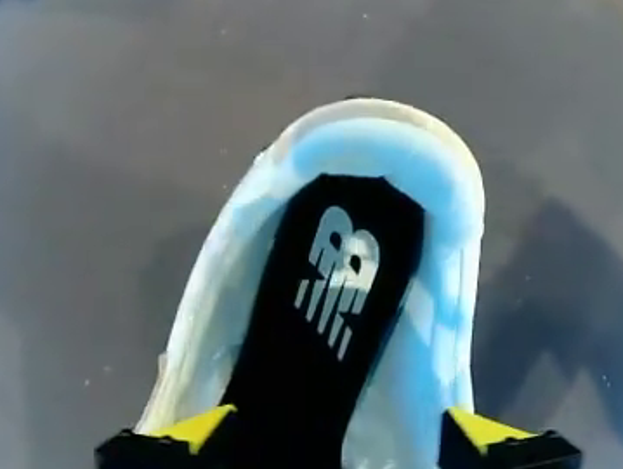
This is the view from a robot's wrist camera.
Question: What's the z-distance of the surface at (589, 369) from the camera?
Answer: 8 in

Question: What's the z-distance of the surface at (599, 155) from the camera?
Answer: 8 in

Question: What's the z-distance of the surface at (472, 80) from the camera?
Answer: 8 in

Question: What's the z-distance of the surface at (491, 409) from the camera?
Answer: 7 in

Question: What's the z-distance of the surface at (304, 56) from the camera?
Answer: 7 in

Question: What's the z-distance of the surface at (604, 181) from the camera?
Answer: 8 in

